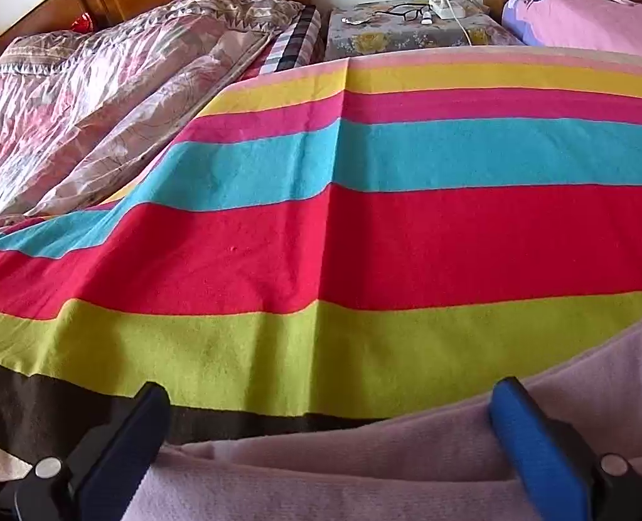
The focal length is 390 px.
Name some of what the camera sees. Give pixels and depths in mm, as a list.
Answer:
- nightstand (408, 29): 879 mm
- pink bed (615, 22): 568 mm
- floral quilt (81, 104): 891 mm
- striped sheet (395, 242): 168 mm

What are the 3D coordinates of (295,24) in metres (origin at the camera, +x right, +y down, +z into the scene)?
(-0.076, -0.688, 0.976)

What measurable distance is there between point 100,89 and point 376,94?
0.978m

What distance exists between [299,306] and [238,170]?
11.2 cm

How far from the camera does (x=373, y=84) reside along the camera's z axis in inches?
10.27

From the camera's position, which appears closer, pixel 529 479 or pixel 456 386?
pixel 529 479

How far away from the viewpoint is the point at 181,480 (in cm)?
8.9

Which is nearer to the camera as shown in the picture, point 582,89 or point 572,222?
point 572,222

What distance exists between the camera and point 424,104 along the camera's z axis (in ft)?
0.761

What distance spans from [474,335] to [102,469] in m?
0.125

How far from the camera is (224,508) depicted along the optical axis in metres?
0.084

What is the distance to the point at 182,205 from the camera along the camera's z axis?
21.4 cm

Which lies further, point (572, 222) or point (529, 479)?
point (572, 222)

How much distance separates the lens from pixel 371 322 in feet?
0.477

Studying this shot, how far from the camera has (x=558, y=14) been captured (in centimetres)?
67.5

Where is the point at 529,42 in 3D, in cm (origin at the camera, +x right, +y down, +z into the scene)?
(55.3, -59.6, 81.2)

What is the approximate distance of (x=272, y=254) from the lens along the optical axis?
17.8 centimetres

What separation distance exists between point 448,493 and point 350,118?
0.213 m
